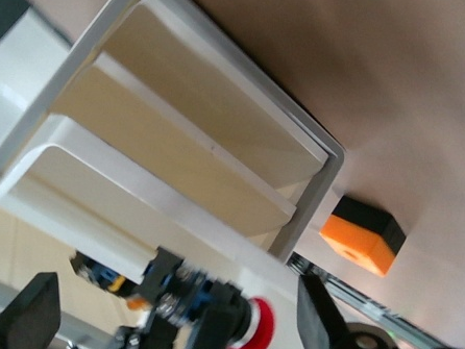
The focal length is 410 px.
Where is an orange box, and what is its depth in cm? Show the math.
Position in the image: (362, 239)
Edge pixels: (329, 214), (397, 252)
Apparent size = √((397 - 329)² + (252 - 214)²) = 78 px
Real size ≈ 9.9 cm
Distance = focal length × real size / apparent size = 410 × 9.9 / 78 = 52.0 cm
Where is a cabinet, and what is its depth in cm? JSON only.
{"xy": [75, 150], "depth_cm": 22.0}
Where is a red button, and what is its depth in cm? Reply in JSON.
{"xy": [264, 330], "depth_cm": 27.0}
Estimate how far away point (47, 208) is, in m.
0.324
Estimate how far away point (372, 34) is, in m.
0.253
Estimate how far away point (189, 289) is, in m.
0.264
